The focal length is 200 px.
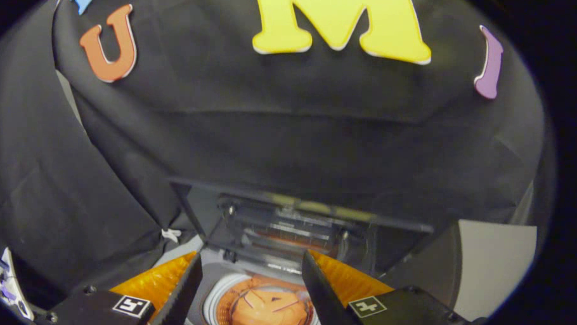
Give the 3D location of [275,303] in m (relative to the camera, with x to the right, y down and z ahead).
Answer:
(-0.024, 0.649, 0.638)

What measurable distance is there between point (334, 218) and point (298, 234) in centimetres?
4.9

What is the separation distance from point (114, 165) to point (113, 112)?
1.004 ft

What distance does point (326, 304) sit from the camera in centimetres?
8.2

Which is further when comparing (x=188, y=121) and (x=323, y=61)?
(x=188, y=121)

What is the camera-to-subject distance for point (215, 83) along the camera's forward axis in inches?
17.74

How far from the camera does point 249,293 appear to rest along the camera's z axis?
66.4 centimetres

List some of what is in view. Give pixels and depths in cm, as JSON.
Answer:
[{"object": "lid", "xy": [288, 230], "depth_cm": 22.7}, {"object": "orange clothes", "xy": [268, 315], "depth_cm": 58.6}]

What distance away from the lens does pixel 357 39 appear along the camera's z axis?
317mm

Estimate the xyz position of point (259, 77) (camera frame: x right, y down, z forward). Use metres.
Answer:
(-0.060, -0.224, 0.429)

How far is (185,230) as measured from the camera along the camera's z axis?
112.5 cm

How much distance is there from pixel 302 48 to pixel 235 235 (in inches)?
16.74

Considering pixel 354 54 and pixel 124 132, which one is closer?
pixel 354 54

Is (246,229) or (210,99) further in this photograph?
(210,99)

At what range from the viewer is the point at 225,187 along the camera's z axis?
231 millimetres

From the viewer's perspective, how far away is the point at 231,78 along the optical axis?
43.6cm

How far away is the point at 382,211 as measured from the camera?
0.701 m

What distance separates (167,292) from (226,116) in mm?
515
